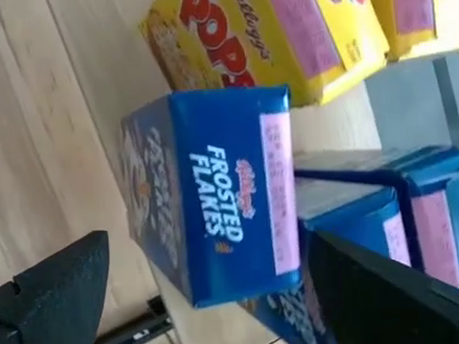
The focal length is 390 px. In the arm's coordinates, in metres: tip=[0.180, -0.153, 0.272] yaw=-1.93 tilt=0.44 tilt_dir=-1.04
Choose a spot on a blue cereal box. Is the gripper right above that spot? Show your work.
Blue cereal box: pixel (223, 196)
Spot straight below the gripper: (190, 233)
Gap right in the image ~ 0.011 m
Gap up in the image ~ 0.011 m
Image right, in the arm's axes = (cos(yaw), sin(yaw)) = (cos(-1.93), sin(-1.93)) = (-0.352, -0.936)
Image up, in the arm's axes = (-sin(yaw), cos(yaw)) = (0.936, -0.352)
Move = gap right * image right + gap up * image up = 0.011 * (-0.352, -0.936) + 0.011 * (0.936, -0.352) = (0.006, -0.014) m
New position = tip + move = (0.180, -0.153) + (0.006, -0.014) = (0.186, -0.167) m
Length of the move = sqrt(0.006**2 + (-0.014)**2) = 0.015 m
Lined up (within 0.02 m)? 0.015 < 0.02, so yes
